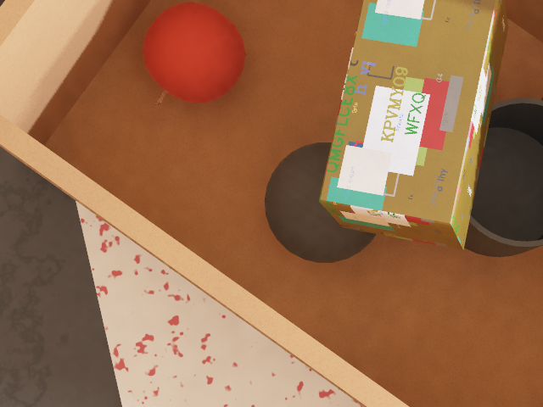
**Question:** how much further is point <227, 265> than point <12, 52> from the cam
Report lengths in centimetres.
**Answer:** I'd say 18.3 centimetres.

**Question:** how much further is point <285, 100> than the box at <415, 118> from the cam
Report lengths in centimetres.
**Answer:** I'd say 17.1 centimetres.

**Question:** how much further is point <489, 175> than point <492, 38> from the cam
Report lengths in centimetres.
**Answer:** I'd say 15.0 centimetres.

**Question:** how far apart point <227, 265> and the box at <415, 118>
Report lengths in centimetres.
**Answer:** They're about 20.6 centimetres apart.

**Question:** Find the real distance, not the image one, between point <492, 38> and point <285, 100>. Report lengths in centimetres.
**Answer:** Close to 19.0 centimetres.

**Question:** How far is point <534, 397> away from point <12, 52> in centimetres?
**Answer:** roughly 38.6 centimetres

